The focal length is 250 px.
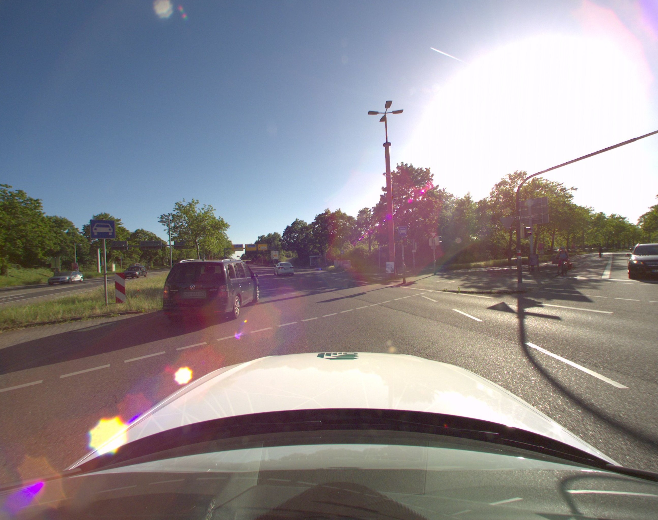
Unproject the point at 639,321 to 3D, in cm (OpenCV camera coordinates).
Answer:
(664, 129, 516)

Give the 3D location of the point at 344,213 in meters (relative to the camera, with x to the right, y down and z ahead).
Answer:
(3.17, -9.10, 48.87)

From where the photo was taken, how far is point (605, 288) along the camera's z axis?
942cm

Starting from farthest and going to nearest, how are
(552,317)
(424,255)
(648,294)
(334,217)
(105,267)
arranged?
(105,267)
(334,217)
(424,255)
(648,294)
(552,317)

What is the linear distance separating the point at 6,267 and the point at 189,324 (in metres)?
45.1

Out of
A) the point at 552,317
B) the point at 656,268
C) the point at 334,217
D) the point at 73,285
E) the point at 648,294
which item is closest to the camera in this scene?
the point at 552,317

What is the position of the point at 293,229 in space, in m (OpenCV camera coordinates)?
(-8.76, -7.46, 61.96)

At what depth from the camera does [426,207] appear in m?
30.2

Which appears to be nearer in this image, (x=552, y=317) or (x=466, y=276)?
(x=552, y=317)

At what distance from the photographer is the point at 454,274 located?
18.5 m

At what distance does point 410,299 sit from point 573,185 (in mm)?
48416

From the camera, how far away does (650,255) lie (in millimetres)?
11694

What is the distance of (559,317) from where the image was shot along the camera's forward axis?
5.71 m

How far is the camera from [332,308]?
307 inches

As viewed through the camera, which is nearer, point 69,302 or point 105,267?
point 69,302

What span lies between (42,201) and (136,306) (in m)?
48.3

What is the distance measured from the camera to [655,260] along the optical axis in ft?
37.3

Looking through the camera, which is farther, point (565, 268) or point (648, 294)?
point (565, 268)

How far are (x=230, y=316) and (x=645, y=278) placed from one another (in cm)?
1783

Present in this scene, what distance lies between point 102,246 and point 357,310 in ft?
261

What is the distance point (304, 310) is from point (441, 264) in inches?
1128

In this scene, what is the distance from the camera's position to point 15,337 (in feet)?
19.0

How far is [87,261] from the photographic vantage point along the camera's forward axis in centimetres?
6083
